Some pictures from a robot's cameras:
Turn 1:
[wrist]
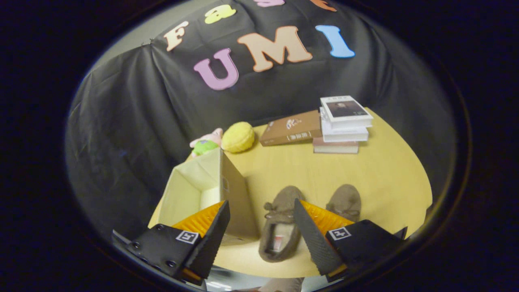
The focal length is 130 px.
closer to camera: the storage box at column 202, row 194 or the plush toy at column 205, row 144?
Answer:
the storage box
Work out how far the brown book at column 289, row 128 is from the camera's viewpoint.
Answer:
roughly 21.9 in
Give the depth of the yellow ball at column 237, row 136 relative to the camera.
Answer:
roughly 23.0 in
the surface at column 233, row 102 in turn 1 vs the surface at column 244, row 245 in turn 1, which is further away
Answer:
the surface at column 233, row 102 in turn 1
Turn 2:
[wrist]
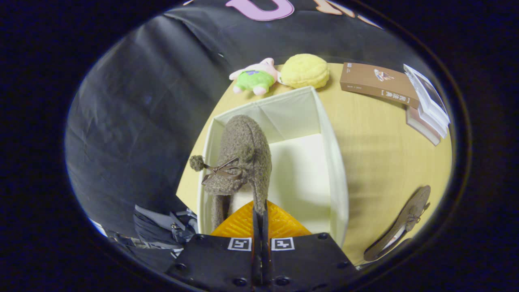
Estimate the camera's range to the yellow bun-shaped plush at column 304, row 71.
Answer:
roughly 12.2 in
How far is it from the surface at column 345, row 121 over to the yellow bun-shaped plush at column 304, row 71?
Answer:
roughly 8.1 in
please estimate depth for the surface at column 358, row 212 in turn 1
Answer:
roughly 7.1 in
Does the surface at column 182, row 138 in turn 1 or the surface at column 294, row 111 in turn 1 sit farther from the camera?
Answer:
the surface at column 182, row 138 in turn 1
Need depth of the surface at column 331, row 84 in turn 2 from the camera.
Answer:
roughly 14.4 in
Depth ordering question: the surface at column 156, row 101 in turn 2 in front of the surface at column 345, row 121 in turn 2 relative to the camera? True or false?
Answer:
false
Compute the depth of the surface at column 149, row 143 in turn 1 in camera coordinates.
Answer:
roughly 30.8 in
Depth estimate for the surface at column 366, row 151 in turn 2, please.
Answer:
roughly 9.4 in
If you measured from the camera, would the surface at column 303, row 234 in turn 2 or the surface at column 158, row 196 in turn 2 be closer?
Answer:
the surface at column 303, row 234 in turn 2
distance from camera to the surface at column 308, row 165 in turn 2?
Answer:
roughly 11.4 in
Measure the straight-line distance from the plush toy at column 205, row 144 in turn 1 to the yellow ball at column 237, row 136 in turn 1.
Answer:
roughly 8.6 in
